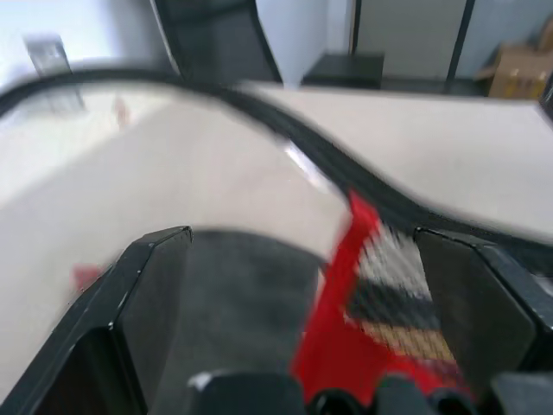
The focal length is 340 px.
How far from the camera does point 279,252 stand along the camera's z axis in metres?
0.277

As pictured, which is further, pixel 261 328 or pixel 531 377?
pixel 261 328

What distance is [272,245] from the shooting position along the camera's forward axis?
0.932 ft

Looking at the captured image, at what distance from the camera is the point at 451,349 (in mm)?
81

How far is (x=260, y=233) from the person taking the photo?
0.297 m

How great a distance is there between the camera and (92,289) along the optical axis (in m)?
0.064

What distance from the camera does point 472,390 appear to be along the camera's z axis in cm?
7.5

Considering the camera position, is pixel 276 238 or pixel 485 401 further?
pixel 276 238

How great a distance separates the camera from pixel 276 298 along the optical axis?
0.240m

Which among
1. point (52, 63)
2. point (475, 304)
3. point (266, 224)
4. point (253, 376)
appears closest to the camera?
point (253, 376)

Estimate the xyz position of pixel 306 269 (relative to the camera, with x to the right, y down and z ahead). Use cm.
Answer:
(2.3, 4.6, 26.2)

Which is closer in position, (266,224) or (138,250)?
(138,250)

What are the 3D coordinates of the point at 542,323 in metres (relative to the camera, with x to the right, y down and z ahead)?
(0.046, 0.020, 0.058)

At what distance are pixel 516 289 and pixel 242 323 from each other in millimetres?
182

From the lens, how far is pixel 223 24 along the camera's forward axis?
2.841 feet

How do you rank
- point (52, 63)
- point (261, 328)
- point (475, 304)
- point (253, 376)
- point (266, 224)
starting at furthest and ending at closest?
1. point (52, 63)
2. point (266, 224)
3. point (261, 328)
4. point (475, 304)
5. point (253, 376)

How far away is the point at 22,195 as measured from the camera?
0.363 metres

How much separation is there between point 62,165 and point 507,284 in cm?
47.2

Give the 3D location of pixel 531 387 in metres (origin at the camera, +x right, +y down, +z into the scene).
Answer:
(0.039, 0.027, 0.051)

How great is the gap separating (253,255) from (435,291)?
0.193 m

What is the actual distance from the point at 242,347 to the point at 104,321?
0.164 meters
